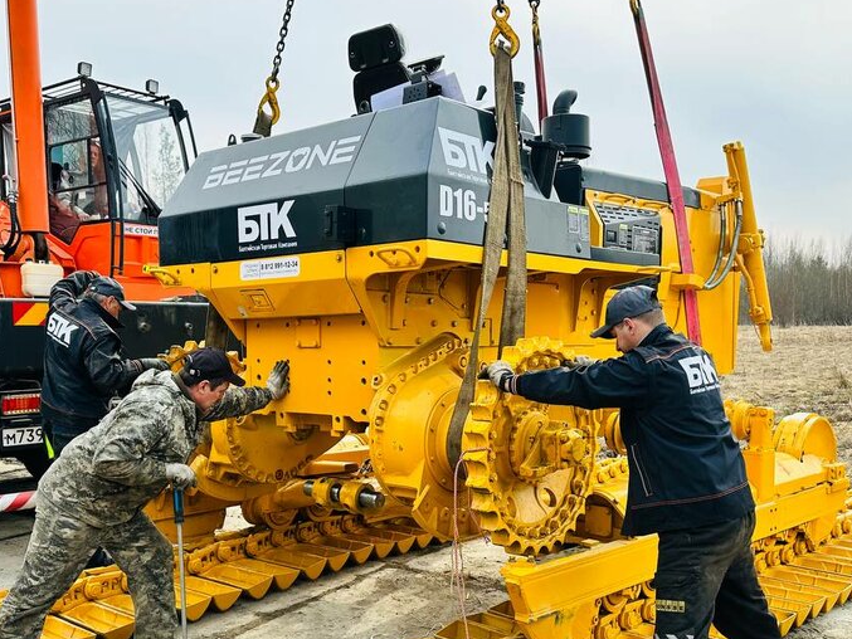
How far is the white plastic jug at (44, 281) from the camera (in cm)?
680.5
